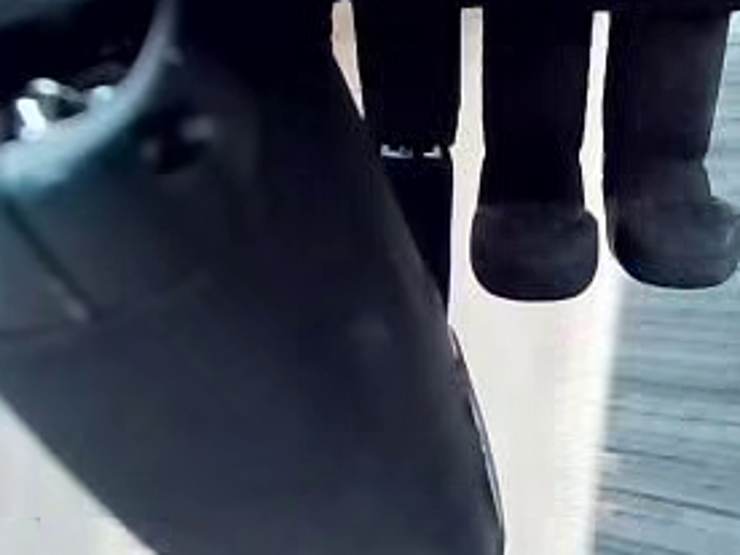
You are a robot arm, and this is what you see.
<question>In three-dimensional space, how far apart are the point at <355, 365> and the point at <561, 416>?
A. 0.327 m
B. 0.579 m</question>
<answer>B</answer>
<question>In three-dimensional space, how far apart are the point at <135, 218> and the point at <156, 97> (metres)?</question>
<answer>0.008 m</answer>
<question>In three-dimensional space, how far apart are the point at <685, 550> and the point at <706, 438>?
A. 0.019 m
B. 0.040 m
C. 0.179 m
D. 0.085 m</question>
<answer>D</answer>
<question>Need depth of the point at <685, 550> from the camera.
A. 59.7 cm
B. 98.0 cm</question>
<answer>A</answer>
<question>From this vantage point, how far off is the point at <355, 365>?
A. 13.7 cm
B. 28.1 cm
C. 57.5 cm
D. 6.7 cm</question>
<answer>D</answer>
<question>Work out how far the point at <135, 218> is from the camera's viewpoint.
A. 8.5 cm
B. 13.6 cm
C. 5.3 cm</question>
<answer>C</answer>
